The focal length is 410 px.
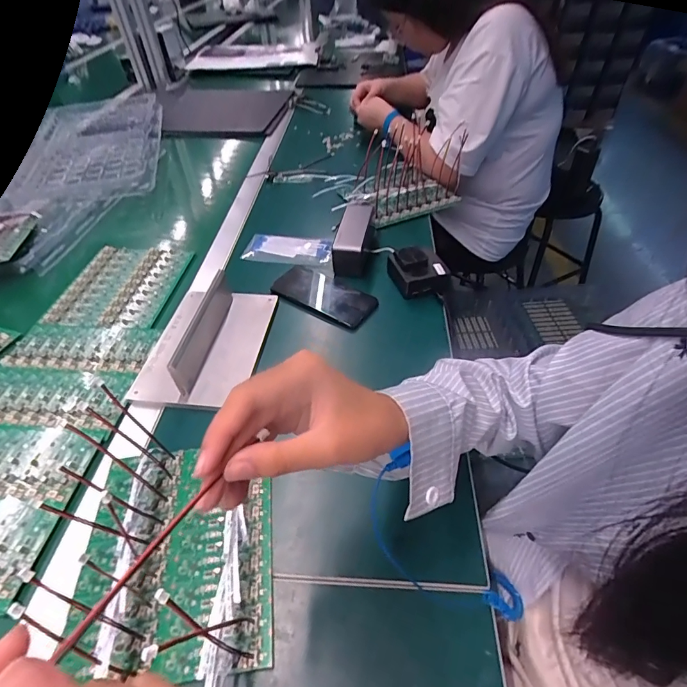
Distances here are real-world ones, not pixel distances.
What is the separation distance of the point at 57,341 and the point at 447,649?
0.573 meters

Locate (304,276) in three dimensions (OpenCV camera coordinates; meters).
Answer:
(-0.058, -0.100, 0.618)

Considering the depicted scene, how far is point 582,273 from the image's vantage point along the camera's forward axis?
1597 mm

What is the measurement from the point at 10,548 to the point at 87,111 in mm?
1102

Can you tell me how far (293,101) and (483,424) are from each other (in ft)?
3.632

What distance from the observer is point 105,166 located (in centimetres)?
85.5

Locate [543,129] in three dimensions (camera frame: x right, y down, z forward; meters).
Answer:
(0.435, -0.467, 0.898)

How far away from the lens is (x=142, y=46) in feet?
3.988

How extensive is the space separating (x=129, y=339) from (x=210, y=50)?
1396mm

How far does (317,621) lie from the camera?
1.118 ft

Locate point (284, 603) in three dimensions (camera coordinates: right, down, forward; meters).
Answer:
(-0.050, 0.219, 0.347)

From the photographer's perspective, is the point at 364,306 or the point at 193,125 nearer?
the point at 364,306

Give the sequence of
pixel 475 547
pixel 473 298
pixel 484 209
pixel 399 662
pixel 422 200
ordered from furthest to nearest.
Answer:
pixel 473 298
pixel 484 209
pixel 422 200
pixel 475 547
pixel 399 662

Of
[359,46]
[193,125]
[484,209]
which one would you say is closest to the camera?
[484,209]

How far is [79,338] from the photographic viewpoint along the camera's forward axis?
558 mm

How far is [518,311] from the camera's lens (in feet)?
3.421

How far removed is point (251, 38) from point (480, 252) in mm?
1802

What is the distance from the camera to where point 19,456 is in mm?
438

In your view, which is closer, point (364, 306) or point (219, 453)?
point (219, 453)

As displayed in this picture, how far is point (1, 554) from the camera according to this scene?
0.374m

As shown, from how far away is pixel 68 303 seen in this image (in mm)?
609

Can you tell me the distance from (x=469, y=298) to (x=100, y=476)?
888 millimetres

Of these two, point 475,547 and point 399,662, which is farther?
point 475,547
